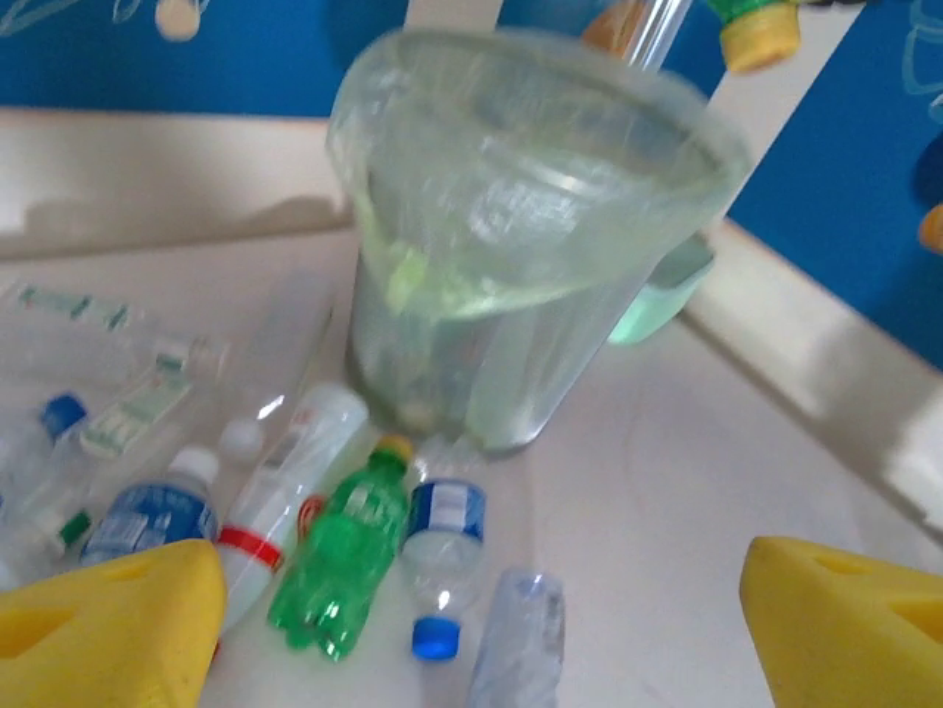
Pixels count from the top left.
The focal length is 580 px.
Q: Trimming the image from the top edge downward, which of the blue cap seen at (433, 633) or the white bottle seen at (267, 372) stays visible longer?
A: the blue cap
Q: If a lidar swept both from the same distance, which of the white bottle seen at (267, 372) or the blue cap seen at (433, 633) would it hit with fewer beams?
A: the blue cap
Q: Would the white bottle seen at (267, 372) appear on the left or right if this photo were shown unmirrored?
A: left
Q: Which one is the better candidate to cover up the other by being placed over it, the blue cap seen at (433, 633) or the white bottle seen at (267, 372)?
A: the white bottle
Q: On a centred gripper, which side is a bumper pad against the white bottle seen at (267, 372) least needed, left or right?
A: right
